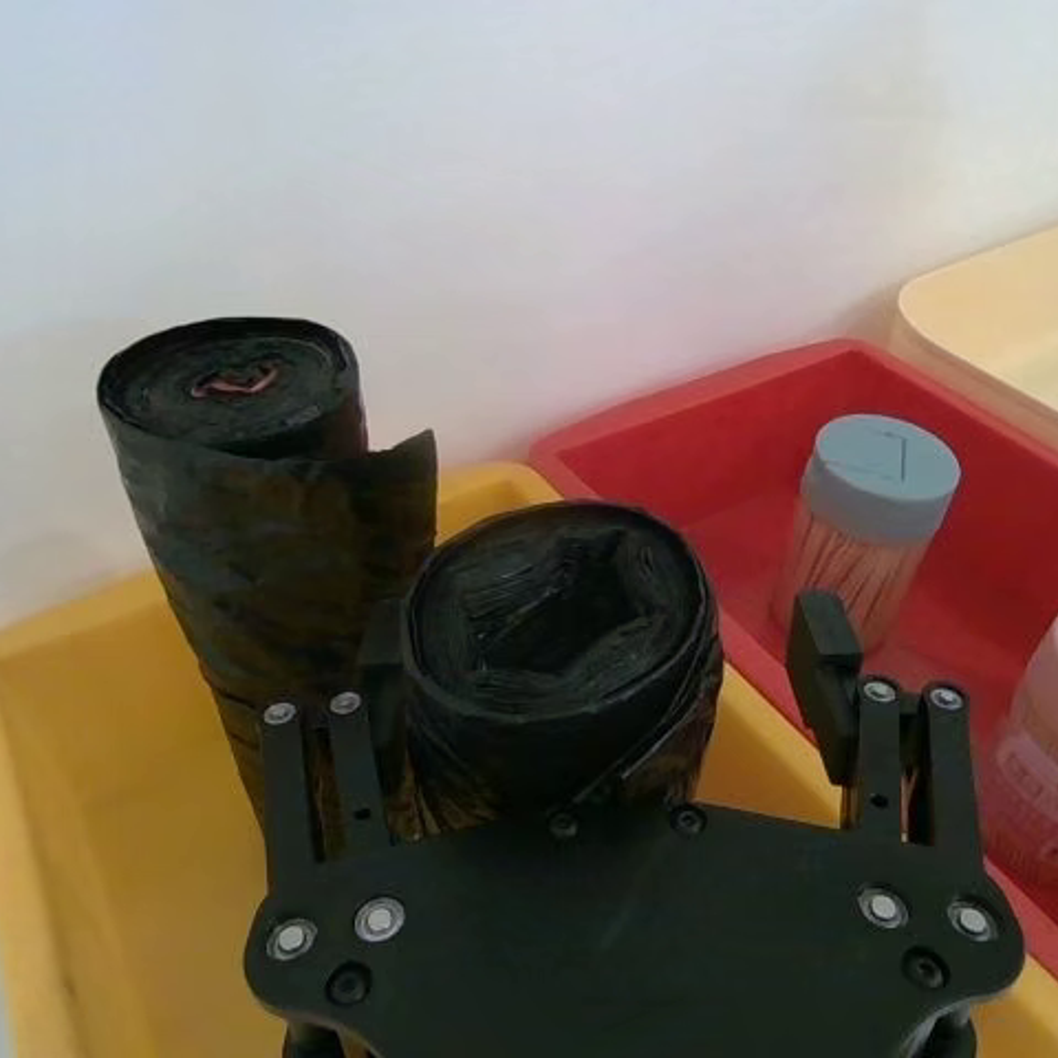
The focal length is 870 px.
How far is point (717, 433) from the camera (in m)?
0.373
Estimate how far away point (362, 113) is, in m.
0.224
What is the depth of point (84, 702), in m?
0.247
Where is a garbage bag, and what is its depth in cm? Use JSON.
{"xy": [281, 527], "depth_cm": 15.4}
